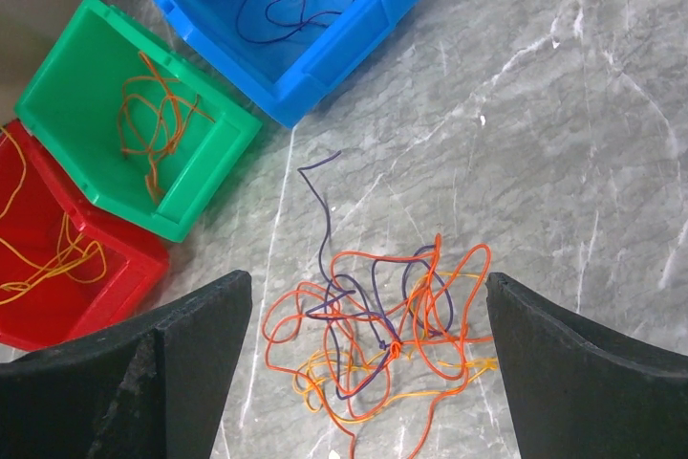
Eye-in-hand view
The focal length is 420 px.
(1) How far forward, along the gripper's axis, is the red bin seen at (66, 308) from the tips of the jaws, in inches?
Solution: 3.8
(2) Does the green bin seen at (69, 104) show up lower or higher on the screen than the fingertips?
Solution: higher
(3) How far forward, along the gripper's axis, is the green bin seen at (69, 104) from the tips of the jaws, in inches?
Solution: 9.4
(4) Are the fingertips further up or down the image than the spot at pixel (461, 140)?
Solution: down
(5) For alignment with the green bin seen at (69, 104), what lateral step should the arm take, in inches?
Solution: 10.9 left
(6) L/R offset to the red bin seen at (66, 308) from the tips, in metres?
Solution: 0.274 left
